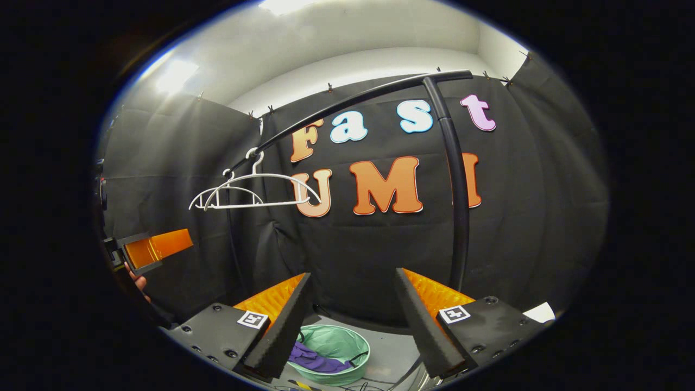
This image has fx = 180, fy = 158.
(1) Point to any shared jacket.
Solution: I'd need a view that shows the shared jacket, and this one doesn't.
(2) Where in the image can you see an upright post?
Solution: (453, 179)
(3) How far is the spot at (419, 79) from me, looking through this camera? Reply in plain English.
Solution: It's 6.8 in away.
